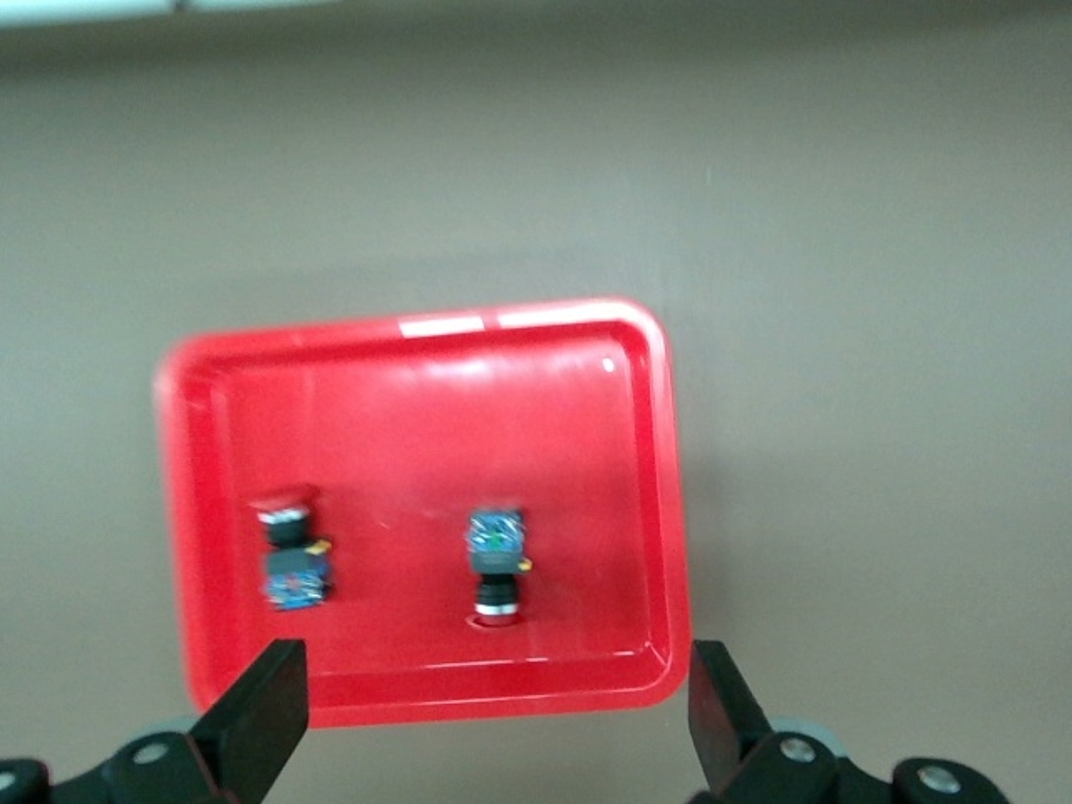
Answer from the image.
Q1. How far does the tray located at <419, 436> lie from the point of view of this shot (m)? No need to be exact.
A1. The depth is 0.45 meters.

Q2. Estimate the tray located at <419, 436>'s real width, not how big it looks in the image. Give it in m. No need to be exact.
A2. Looks like 0.33 meters.

